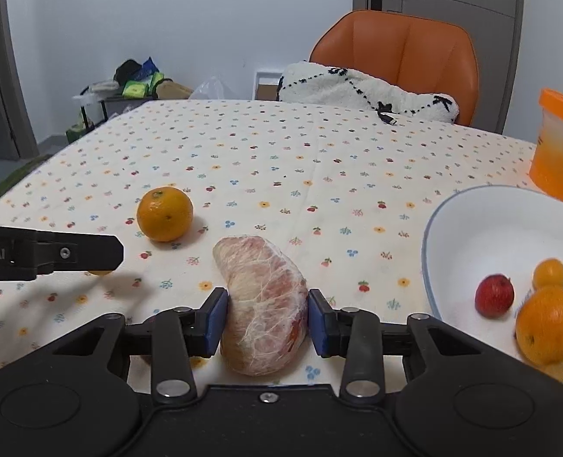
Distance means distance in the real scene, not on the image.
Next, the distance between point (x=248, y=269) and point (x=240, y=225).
About 3.2 in, straight-line.
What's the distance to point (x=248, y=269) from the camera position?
6.0 in from the camera.
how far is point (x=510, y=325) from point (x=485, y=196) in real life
Estimated: 3.7 in.
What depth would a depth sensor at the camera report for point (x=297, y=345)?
It's about 5.1 in away.
